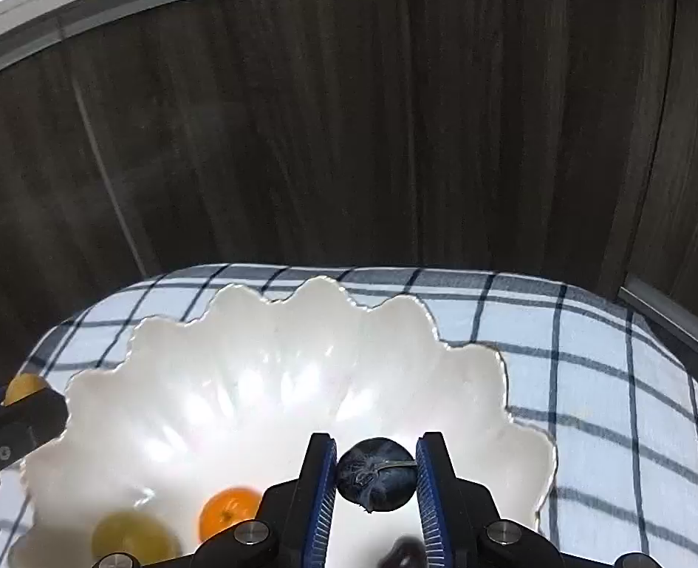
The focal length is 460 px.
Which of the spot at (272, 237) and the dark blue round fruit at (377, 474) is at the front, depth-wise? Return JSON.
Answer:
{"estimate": "dark blue round fruit at (377, 474)"}
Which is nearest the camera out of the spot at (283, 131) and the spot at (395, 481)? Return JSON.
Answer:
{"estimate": "spot at (395, 481)"}
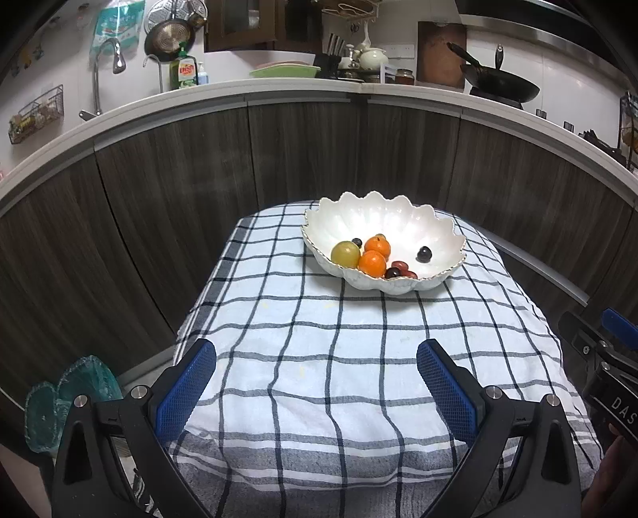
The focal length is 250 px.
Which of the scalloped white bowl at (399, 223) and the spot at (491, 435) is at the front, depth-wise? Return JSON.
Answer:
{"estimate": "spot at (491, 435)"}
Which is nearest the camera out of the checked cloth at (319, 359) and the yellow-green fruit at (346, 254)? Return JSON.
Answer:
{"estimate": "checked cloth"}
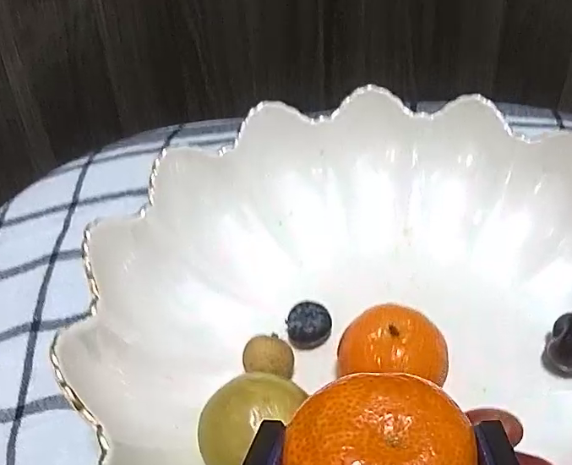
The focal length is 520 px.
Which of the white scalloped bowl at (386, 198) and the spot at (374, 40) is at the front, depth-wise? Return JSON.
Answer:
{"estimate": "white scalloped bowl at (386, 198)"}
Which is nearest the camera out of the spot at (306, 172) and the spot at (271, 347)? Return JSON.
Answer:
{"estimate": "spot at (271, 347)"}
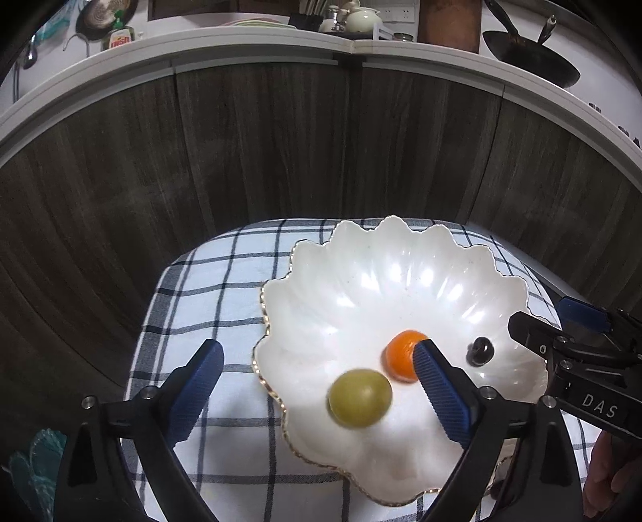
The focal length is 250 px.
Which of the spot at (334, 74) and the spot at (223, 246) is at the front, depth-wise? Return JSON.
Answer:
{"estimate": "spot at (223, 246)"}
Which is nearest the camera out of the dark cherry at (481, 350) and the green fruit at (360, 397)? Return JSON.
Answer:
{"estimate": "green fruit"}
